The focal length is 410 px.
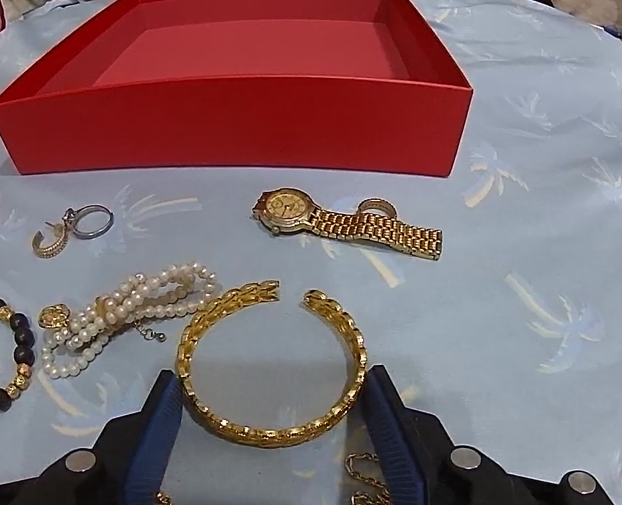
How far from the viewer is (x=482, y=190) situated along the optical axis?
0.195 metres

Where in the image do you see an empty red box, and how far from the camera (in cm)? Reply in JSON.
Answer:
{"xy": [231, 129], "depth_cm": 18.1}

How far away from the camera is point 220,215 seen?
6.94 inches

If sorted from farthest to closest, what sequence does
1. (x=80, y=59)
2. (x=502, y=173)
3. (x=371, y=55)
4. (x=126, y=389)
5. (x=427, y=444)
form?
(x=371, y=55) > (x=80, y=59) > (x=502, y=173) > (x=126, y=389) > (x=427, y=444)

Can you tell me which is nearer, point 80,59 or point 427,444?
point 427,444

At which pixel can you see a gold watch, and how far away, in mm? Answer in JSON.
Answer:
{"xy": [352, 222], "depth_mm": 168}

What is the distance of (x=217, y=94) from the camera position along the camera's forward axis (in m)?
0.167

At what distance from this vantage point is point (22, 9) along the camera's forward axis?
46.6 centimetres

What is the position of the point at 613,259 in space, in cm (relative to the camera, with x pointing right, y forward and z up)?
(15.1, 16.7, -0.1)

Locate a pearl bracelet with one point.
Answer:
[124,323]

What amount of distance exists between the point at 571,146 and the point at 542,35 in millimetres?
182

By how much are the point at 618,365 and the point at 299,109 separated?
0.172 m

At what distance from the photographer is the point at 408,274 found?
0.157m

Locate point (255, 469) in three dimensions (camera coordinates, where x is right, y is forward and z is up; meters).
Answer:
(-0.015, 0.107, -0.062)

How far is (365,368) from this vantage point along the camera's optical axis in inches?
4.88

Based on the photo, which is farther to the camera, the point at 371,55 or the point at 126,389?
the point at 371,55

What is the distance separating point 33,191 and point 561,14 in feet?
1.778

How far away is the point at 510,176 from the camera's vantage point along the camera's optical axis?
205mm

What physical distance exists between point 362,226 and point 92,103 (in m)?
0.135

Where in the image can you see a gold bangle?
[270,437]

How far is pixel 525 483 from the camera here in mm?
73
